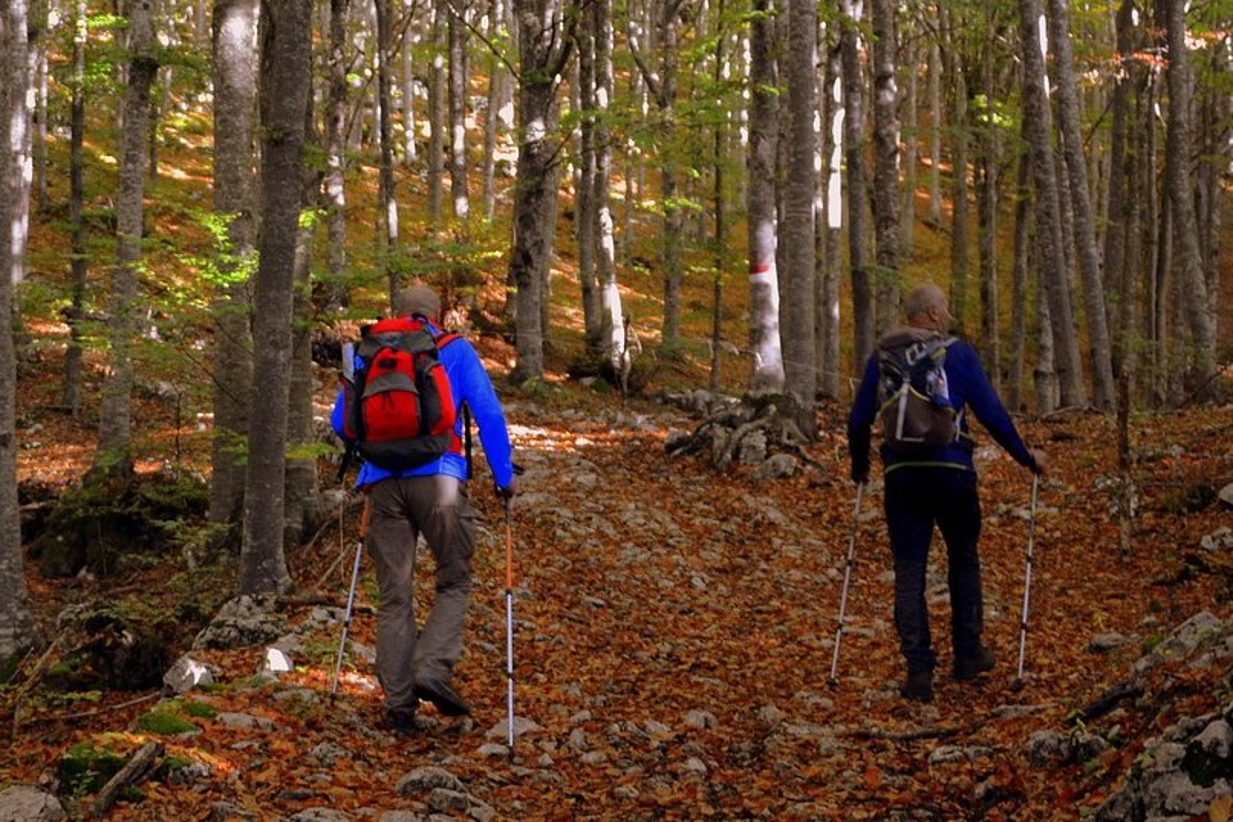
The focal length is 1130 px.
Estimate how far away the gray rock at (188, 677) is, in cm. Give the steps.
Edge pixels: (163, 676), (214, 676)
Real span ≈ 27.7 cm
Span in pixels = 214 - 163 = 51 px
Distance = focal length · real span / span in pixels = 1130 · 27.7 / 51 = 613.7 cm
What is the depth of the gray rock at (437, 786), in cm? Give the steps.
Edge pixels: (400, 779), (467, 807)
Real span ≈ 31.7 cm
Span in pixels = √((467 - 400)² + (807 - 779)²) = 73 px
Distance = focal length · real span / span in pixels = 1130 · 31.7 / 73 = 490.7 cm
